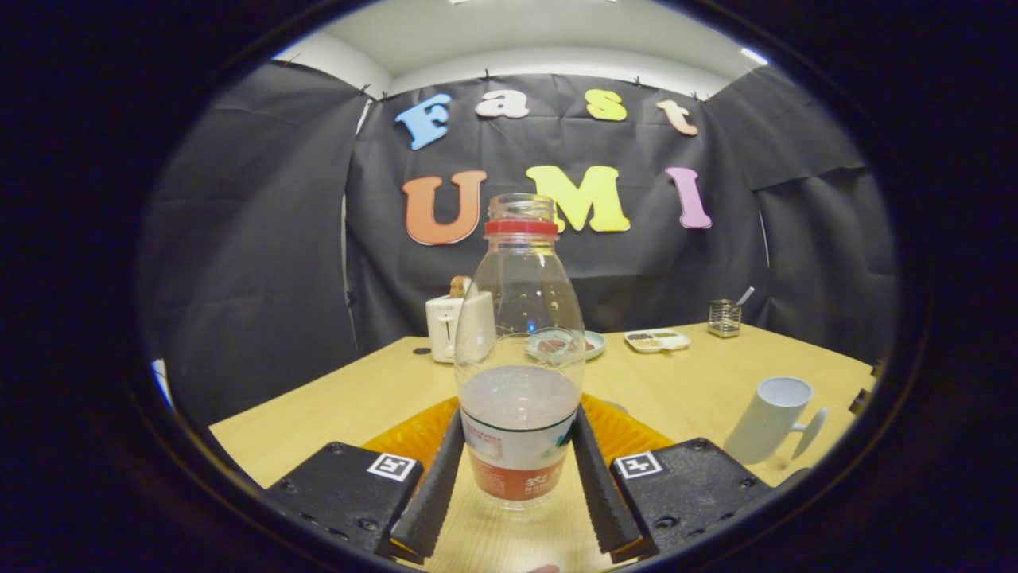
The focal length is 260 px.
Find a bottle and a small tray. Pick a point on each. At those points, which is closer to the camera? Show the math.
Bottle: pixel (521, 344), depth ≈ 9.9 cm
Small tray: pixel (658, 339), depth ≈ 60.4 cm
Comparison: 9.9 < 60.4
Answer: bottle
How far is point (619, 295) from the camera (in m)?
0.820
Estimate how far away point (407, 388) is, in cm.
44.1
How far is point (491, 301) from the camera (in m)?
0.102
